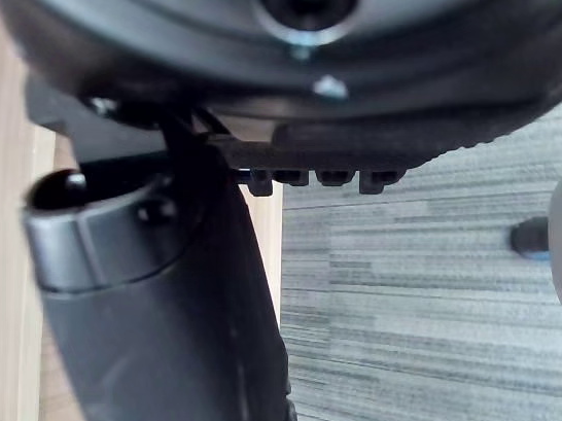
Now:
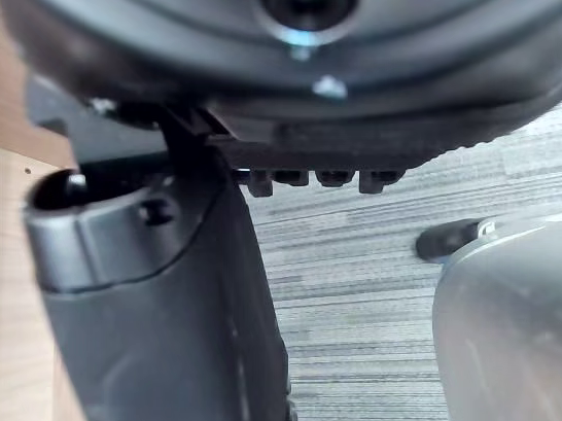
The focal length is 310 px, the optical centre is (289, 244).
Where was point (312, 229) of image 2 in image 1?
[387, 215]
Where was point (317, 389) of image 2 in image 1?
[378, 374]
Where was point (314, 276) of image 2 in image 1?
[384, 264]
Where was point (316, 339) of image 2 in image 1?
[381, 326]
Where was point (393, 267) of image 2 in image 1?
[476, 265]
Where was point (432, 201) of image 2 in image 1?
[533, 196]
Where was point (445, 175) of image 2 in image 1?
[554, 168]
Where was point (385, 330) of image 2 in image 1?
[458, 329]
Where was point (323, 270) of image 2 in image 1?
[396, 260]
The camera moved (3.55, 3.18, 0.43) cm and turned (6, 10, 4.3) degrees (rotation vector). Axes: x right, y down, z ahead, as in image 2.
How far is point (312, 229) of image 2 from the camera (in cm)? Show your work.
In image 1: (387, 215)
Lens distortion: small
Without the rotation = (387, 215) rotated by (-6, -10, -4.3) degrees = (329, 243)
Parallax in x = 329 − 312 = 17 px
Pixels from centre = 329 − 289 = 40 px
Depth = (focal length × move right − pixels from centre × move ahead) ÷ parallax = (310 × 3.55 − 40 × 0.43) ÷ 17 = (1100.5 − 17.2) ÷ 17 = 1083.3 ÷ 17 = 63.7 cm
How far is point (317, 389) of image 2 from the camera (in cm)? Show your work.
In image 1: (378, 374)
Lens distortion: small
Without the rotation = (378, 374) rotated by (-6, -10, -4.3) degrees = (335, 403)
Parallax in x = 335 − 317 = 18 px
Pixels from centre = 335 − 289 = 46 px
Depth = (focal length × move right − pixels from centre × move ahead) ÷ parallax = (310 × 3.55 − 46 × 0.43) ÷ 18 = (1100.5 − 19.78) ÷ 18 = 1080.72 ÷ 18 = 60.0 cm
